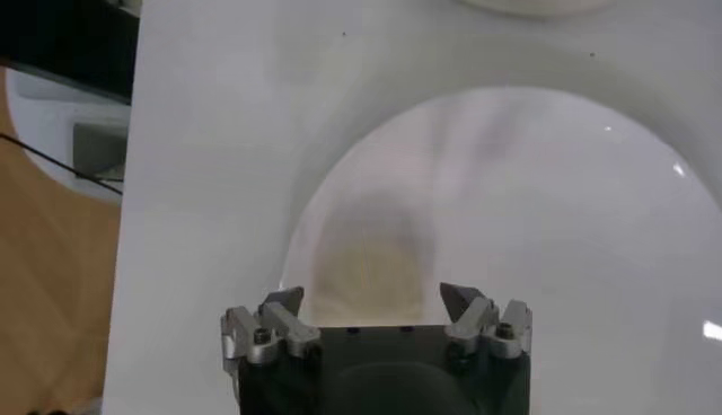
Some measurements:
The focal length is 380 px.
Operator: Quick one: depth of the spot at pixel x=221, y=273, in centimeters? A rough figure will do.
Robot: 29cm
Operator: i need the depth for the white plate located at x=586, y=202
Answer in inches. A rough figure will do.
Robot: 11in
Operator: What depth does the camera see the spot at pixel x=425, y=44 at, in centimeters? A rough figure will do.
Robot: 29cm
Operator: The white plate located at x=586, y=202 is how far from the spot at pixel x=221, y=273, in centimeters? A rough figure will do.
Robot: 28cm
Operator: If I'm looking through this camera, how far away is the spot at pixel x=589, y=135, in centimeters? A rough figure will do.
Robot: 27cm
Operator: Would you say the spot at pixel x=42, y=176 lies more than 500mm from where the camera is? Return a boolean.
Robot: true
